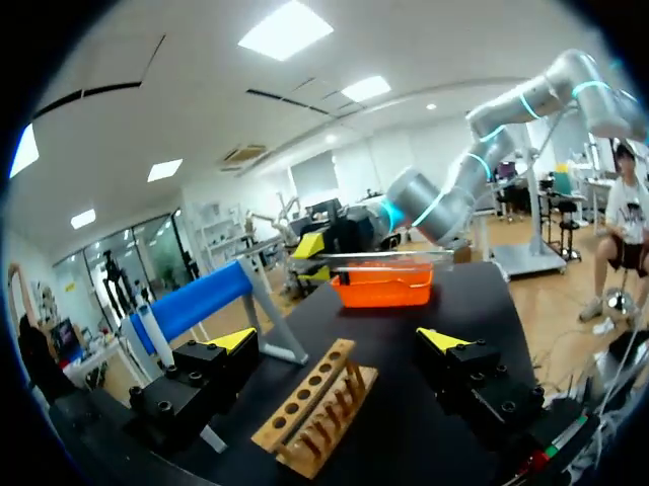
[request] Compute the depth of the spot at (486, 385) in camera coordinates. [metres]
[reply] 0.048 metres
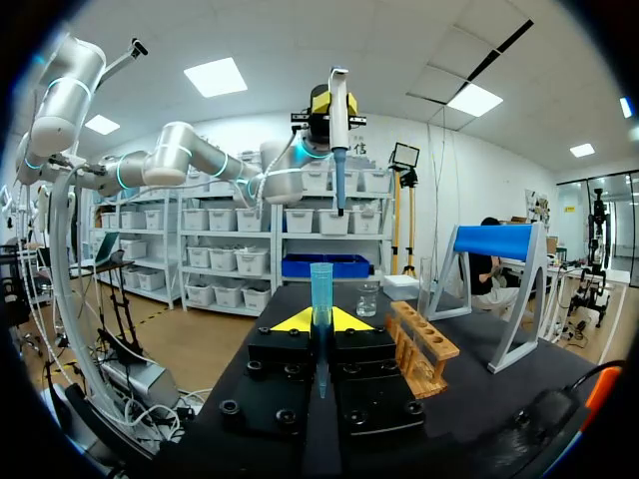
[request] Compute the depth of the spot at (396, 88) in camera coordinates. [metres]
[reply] 1.895 metres
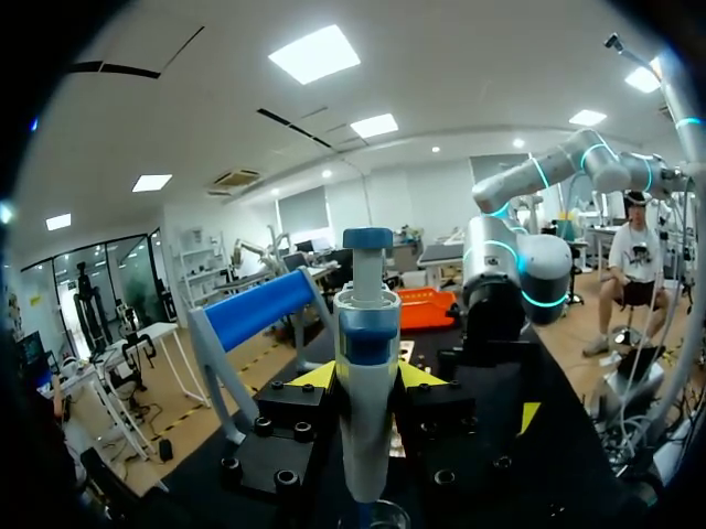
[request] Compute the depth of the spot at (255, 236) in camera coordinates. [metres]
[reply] 5.652 metres
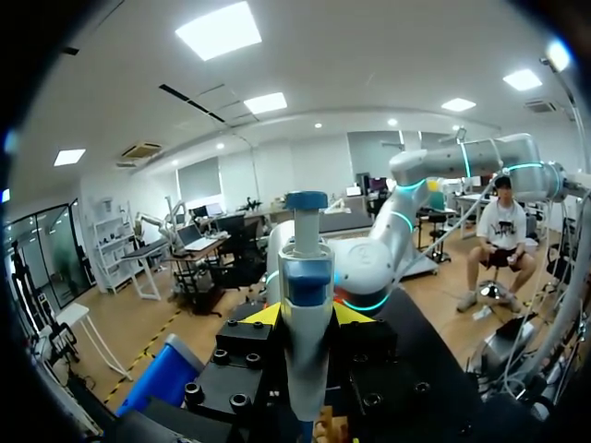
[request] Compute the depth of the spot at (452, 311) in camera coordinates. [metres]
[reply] 1.314 metres
